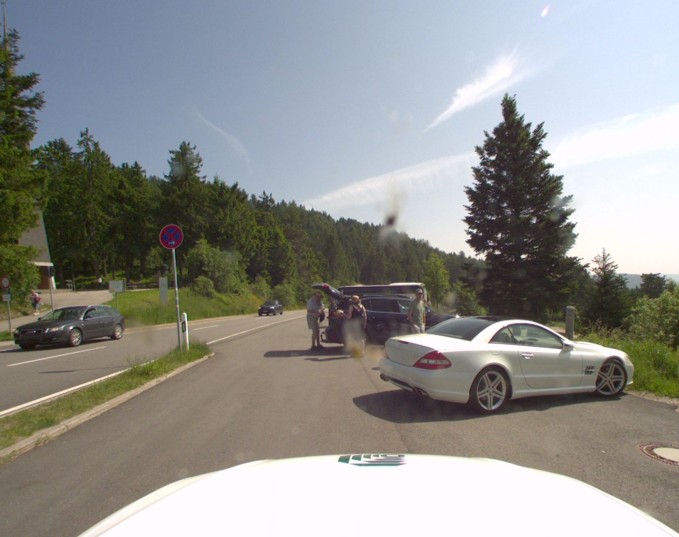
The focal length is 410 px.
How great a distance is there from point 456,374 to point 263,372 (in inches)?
179

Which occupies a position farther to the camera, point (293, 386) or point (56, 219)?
point (56, 219)

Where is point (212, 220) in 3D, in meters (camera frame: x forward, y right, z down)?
(60.81, -17.95, -6.61)

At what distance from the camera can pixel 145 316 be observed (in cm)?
3015

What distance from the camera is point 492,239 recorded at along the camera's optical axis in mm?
20677

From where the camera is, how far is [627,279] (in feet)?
84.9

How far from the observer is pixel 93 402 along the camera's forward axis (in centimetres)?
596

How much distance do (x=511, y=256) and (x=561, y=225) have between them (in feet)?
9.08

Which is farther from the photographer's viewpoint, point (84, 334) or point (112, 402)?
point (84, 334)

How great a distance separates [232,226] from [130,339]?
45.5 meters

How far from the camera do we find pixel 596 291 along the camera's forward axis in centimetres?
2739

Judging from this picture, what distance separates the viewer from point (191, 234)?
67.1 metres

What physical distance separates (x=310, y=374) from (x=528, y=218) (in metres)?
13.8

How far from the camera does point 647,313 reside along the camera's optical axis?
78.0ft

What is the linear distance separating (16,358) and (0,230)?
20.6 metres

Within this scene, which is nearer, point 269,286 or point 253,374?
point 253,374

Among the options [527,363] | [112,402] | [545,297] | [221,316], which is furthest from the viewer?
[221,316]

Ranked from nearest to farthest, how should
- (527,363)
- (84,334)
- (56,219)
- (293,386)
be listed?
(527,363) → (293,386) → (84,334) → (56,219)

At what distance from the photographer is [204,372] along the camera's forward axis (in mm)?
8617

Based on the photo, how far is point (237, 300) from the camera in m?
55.1

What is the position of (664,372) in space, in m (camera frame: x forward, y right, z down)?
(7.41, 6.36, 2.00)

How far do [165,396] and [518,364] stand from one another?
5.48 meters

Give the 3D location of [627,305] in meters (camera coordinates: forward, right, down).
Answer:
(25.73, 19.25, 2.43)
